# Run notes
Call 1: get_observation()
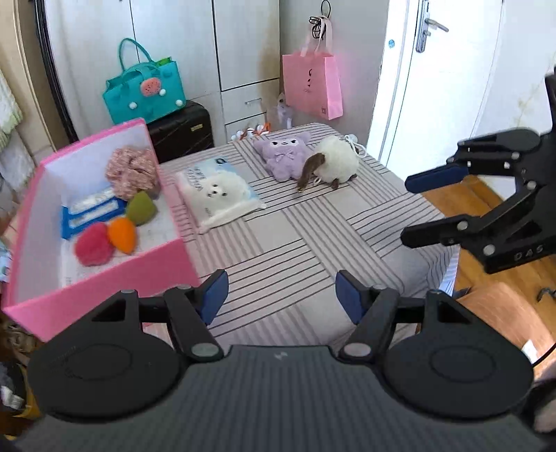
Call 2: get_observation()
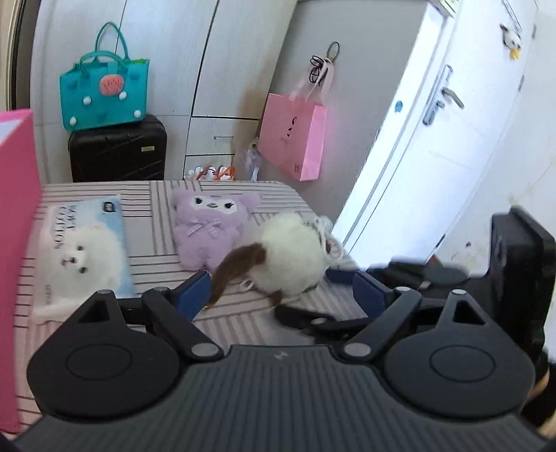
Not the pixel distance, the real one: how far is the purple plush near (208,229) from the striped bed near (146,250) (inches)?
2.7

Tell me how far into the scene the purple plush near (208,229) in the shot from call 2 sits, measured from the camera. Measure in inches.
9.3

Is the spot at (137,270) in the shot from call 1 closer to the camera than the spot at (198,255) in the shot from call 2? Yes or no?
yes

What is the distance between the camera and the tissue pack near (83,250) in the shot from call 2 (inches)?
6.9

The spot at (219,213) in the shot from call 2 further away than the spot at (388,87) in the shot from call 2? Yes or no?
no

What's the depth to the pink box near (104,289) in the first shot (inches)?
6.7

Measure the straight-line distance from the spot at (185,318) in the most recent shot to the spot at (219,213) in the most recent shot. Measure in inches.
7.1

